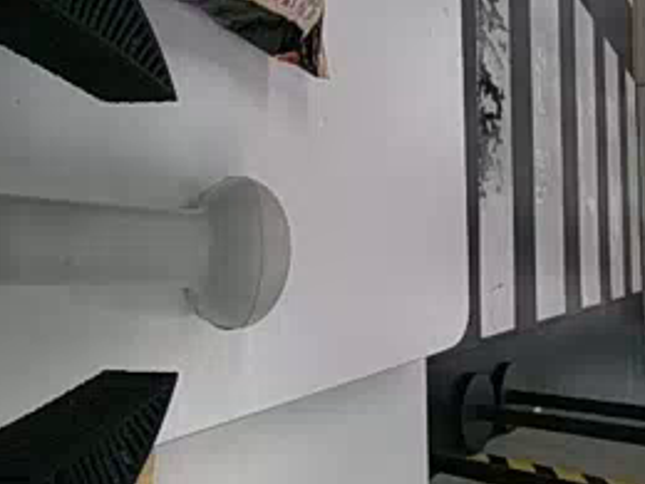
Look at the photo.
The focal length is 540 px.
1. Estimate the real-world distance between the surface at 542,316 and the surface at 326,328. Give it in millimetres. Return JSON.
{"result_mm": 2887}
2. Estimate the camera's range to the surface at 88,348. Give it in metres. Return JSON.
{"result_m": 0.245}
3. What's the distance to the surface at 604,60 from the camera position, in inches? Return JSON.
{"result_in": 171.4}
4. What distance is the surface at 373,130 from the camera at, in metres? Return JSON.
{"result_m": 0.408}
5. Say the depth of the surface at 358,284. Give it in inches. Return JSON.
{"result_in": 15.4}
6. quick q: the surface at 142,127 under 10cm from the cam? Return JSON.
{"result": false}
